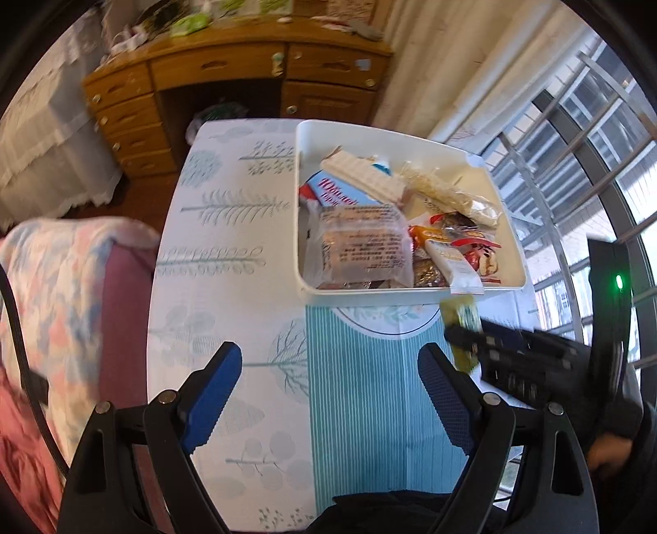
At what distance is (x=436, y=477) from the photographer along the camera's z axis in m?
0.25

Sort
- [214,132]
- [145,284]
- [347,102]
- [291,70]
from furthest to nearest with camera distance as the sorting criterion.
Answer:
[347,102]
[291,70]
[145,284]
[214,132]

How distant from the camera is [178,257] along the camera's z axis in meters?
0.30

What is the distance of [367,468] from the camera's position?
244 mm

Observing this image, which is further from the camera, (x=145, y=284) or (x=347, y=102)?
(x=347, y=102)

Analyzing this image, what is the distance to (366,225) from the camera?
0.26m

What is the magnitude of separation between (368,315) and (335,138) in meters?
0.26

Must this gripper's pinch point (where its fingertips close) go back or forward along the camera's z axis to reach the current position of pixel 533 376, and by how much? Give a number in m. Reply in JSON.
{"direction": "back", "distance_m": 0.034}

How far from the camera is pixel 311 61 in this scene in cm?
60.0

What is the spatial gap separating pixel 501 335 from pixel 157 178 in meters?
1.45

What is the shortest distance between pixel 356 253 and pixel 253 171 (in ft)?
0.77

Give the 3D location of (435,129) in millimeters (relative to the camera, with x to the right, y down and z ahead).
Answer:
(239, -330, 452)

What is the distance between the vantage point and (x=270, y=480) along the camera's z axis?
22.1 cm

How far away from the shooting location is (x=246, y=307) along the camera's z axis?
291mm

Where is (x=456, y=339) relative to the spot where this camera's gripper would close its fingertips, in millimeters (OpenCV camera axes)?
(105, 14, 52)

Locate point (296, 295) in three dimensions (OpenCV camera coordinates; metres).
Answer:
(-0.038, 0.020, 0.307)

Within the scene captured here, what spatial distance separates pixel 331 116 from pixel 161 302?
35.27 inches

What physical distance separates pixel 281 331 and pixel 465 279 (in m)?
0.22

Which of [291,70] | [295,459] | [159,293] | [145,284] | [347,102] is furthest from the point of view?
[347,102]

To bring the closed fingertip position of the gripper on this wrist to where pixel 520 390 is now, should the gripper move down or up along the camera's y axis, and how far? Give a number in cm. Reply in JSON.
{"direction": "down", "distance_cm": 2.8}

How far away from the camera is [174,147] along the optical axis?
883mm

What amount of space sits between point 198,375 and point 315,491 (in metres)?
0.26

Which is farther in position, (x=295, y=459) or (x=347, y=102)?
(x=347, y=102)

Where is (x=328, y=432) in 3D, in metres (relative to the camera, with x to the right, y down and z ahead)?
(0.002, 0.178, 0.256)

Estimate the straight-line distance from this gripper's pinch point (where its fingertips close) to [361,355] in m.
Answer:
0.18

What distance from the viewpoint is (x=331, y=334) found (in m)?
0.30

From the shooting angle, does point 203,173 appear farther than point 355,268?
Yes
